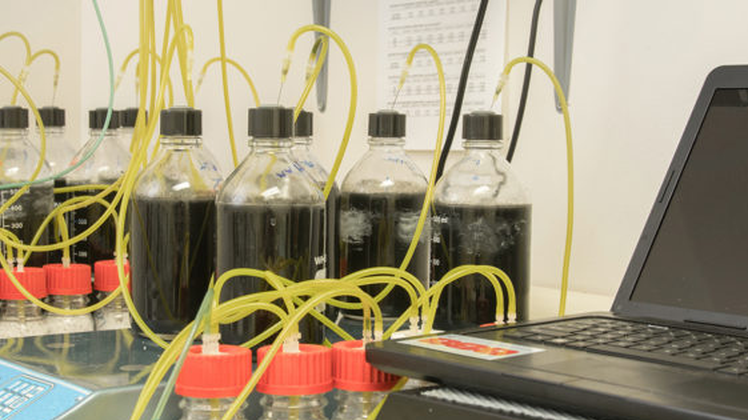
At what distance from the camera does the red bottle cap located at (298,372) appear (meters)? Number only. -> 0.994
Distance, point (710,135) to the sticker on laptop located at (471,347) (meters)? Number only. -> 0.288
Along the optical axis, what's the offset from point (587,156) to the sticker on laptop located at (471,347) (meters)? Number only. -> -0.415
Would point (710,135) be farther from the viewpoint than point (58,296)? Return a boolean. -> false
